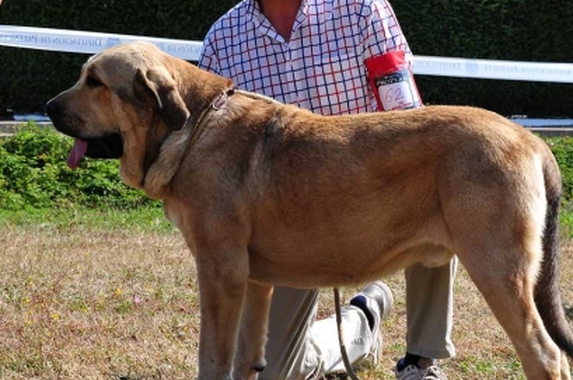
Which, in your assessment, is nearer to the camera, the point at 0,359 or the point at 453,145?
the point at 453,145

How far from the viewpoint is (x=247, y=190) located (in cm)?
455

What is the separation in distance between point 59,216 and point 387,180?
273 inches

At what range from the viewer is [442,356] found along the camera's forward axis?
5.01 meters

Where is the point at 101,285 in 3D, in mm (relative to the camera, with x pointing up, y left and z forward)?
(-649, 1260, 7249)

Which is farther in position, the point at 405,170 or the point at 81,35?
the point at 81,35

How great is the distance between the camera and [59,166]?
1203 centimetres

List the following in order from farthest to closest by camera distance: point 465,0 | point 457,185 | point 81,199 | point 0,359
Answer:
point 465,0, point 81,199, point 0,359, point 457,185

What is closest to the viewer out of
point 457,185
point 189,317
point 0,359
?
point 457,185

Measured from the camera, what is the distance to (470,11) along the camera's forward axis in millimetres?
16868

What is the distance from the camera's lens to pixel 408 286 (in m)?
5.08

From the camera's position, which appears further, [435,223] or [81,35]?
[81,35]

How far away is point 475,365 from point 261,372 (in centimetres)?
114

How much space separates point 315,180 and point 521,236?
88 centimetres

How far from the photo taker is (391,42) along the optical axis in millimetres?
5286

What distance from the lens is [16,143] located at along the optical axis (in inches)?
483

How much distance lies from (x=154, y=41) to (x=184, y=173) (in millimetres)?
3492

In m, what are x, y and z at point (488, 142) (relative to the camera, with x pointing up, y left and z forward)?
(0.19, -0.80, 4.22)

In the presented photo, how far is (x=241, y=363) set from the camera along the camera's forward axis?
5.02 m

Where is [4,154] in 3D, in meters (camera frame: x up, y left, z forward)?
(0.39, 3.17, 11.94)

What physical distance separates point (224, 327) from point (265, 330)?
49 cm

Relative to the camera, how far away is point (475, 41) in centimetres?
1688

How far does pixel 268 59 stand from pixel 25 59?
10.8 m
